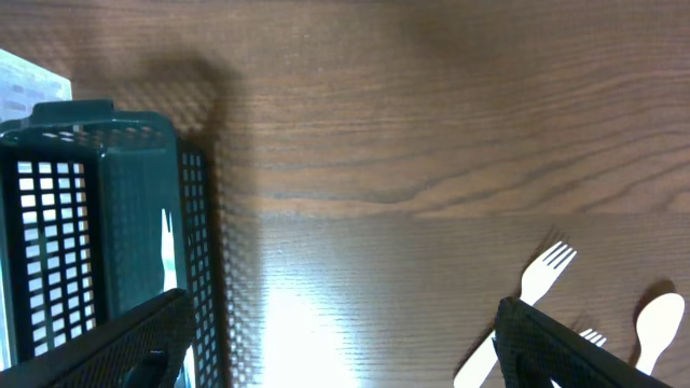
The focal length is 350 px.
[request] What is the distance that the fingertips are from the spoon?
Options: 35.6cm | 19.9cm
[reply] 35.6cm
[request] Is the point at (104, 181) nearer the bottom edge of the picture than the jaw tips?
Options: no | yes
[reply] no
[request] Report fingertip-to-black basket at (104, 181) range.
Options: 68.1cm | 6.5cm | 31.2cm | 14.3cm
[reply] 31.2cm
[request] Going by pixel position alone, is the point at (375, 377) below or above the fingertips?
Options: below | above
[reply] below
